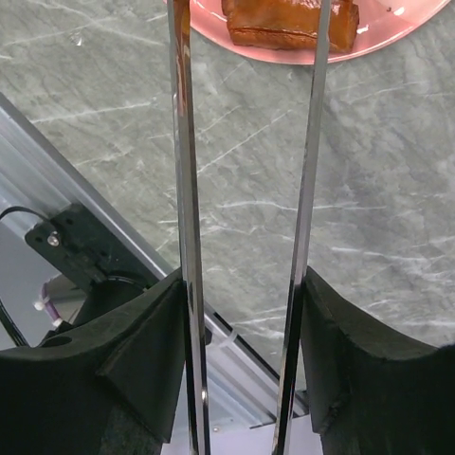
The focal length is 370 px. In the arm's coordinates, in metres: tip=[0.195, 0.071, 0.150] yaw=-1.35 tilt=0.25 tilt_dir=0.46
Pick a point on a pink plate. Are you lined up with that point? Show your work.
Pink plate: at (386, 19)
Going straight down, the gripper lands at: (264, 133)
Error right in the picture ≈ 0.069 m
Error up in the picture ≈ 0.074 m
Picture right, in the arm's axes = (cos(yaw), sin(yaw)) = (cos(-1.35), sin(-1.35)) = (0.219, -0.976)
Picture up, in the arm's axes = (-sin(yaw), cos(yaw)) = (0.976, 0.219)
Move = error right × picture right + error up × picture up = 0.069 × (0.219, -0.976) + 0.074 × (0.976, 0.219) = (0.087, -0.051) m
Goal = tip + move = (0.195, 0.071) + (0.087, -0.051) = (0.282, 0.020) m
Length of the move = √(0.087² + (-0.051)²) = 0.101 m
Lined up (within 0.02 m)? 0.101 ≥ 0.02, so no
